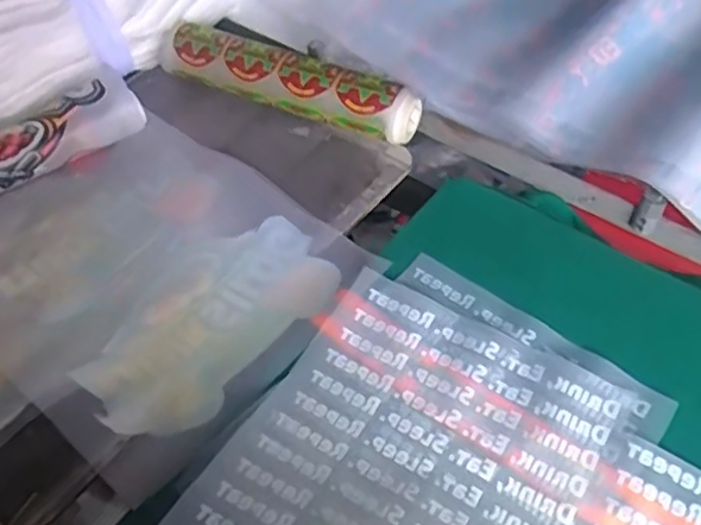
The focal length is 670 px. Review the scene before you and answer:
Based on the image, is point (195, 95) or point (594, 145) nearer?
point (594, 145)

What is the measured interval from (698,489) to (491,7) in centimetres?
64.1

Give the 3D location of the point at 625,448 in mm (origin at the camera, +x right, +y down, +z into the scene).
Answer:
(229, 155, 561)

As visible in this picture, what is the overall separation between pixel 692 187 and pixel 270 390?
0.466 metres

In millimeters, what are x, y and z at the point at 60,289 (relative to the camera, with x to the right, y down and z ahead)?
(-294, 27, 682)

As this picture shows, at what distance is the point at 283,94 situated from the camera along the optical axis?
0.832m

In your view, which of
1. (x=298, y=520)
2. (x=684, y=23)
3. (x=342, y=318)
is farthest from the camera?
(x=684, y=23)

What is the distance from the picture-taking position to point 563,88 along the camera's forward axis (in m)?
0.792

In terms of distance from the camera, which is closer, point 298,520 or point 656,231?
point 298,520

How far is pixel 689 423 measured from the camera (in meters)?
0.663

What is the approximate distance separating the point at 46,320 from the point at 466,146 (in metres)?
0.502

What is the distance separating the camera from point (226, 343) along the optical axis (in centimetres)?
65.4

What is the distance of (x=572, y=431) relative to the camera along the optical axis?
574 mm

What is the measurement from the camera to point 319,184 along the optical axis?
76.8cm

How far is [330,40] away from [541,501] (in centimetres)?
61.7

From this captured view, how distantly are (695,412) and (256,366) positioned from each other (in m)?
0.433

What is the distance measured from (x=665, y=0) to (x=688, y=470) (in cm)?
68.1

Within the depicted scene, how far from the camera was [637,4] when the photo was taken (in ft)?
3.031

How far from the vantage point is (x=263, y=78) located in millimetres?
836

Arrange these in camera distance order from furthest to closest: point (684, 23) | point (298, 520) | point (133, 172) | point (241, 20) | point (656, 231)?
1. point (241, 20)
2. point (684, 23)
3. point (133, 172)
4. point (656, 231)
5. point (298, 520)

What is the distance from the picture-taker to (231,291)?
2.271 ft

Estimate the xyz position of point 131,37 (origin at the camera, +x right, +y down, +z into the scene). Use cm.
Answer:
(-27.8, -28.6, 85.5)

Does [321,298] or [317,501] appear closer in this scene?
[317,501]
